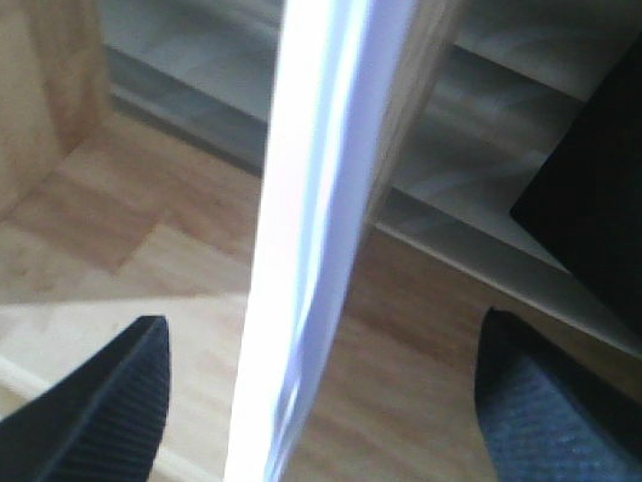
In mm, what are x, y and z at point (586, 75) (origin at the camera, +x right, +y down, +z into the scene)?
(216, -135, 486)

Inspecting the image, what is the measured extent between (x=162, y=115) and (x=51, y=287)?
0.255 metres

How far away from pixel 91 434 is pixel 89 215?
1.817ft

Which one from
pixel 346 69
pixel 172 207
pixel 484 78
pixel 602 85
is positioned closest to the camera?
pixel 346 69

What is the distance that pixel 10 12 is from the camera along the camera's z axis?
0.468 m

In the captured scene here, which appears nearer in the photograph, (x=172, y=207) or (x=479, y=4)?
(x=479, y=4)

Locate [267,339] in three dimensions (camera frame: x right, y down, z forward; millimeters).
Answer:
(-10, 18, 113)

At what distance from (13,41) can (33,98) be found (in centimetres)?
6.3

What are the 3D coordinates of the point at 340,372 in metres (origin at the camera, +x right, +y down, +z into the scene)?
(0.018, 0.120, 0.563)

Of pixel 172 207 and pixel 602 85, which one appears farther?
pixel 172 207

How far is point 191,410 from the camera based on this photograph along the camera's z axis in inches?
20.51

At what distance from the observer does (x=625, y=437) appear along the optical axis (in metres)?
0.078

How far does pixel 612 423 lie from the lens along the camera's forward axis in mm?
82

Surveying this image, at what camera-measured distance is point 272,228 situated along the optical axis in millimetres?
89

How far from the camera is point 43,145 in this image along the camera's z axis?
0.580 meters

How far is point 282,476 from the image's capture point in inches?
20.11

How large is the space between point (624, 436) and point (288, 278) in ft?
0.166

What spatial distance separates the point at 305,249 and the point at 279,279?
0.010 m

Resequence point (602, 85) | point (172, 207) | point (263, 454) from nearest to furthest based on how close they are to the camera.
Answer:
point (263, 454) < point (602, 85) < point (172, 207)

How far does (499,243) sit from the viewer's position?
0.673m

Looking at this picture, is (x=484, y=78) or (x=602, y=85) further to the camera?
(x=484, y=78)

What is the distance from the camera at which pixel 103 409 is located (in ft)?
0.275

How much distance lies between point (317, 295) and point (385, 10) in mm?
49
